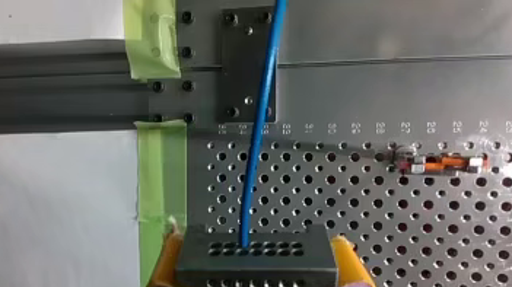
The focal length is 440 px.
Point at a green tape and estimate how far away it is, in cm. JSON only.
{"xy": [150, 31], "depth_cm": 40.4}
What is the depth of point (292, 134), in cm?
39.1
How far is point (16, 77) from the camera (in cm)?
45.3
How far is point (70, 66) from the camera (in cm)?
43.7
